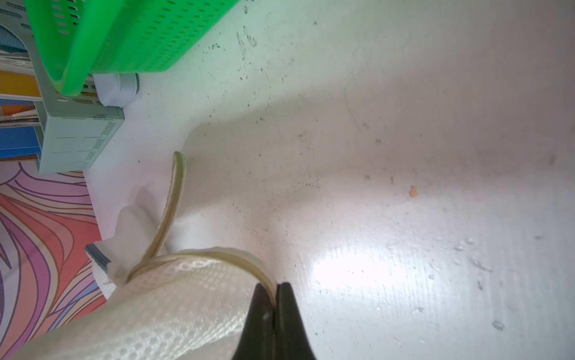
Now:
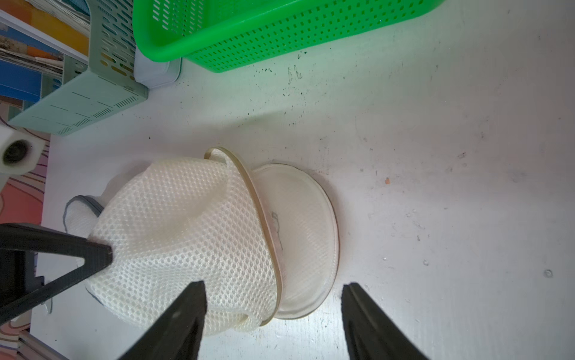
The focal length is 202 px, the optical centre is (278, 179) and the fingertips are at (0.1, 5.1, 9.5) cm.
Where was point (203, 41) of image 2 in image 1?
[88, 47]
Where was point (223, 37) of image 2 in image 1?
[103, 31]
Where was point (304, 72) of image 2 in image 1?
[258, 34]
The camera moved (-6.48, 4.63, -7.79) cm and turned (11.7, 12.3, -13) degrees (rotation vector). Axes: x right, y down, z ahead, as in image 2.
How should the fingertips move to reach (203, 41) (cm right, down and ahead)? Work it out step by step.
In image 1: (88, 47)
Lens distortion: small
Corrected for the turn = (88, 47) rotated by (-11.7, -12.3, 13) degrees = (61, 32)
Shift in x = 61 − 203 = -142 px
Pixels from centre = 61 − 278 = -217 px
Depth = (focal length × move right − pixels from centre × move ahead) ÷ shift = (202 × (-6.48) − (-217) × (-7.79)) ÷ (-142) = (-1308.96 − 1690.43) ÷ (-142) = -2999.39 ÷ (-142) = 21.1 cm
Right of the camera ≈ -7.9 cm
Down from the camera ≈ -13.5 cm
Offset = (right, down, depth) − fingertips = (-7.9, -13.5, 21.1) − (0.1, 5.1, 9.5) = (-8.0, -18.6, 11.6) cm
Would the fingertips close on that exact spot? no
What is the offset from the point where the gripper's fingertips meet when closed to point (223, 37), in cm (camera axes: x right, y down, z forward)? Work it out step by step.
In image 1: (103, 31)
Lens distortion: small
Corrected for the turn = (103, 31) rotated by (-11.7, -12.3, 13) degrees = (86, 24)
Shift in x = 86 − 223 = -137 px
Pixels from centre = 86 − 278 = -192 px
Depth = (focal length × move right − pixels from centre × move ahead) ÷ shift = (202 × (-6.48) − (-192) × (-7.79)) ÷ (-137) = (-1308.96 − 1495.68) ÷ (-137) = -2804.64 ÷ (-137) = 20.5 cm
Right of the camera ≈ -5.6 cm
Down from the camera ≈ -13.5 cm
Offset = (right, down, depth) − fingertips = (-5.6, -13.5, 20.5) − (0.1, 5.1, 9.5) = (-5.7, -18.6, 11.0) cm
Would the fingertips close on that exact spot? no
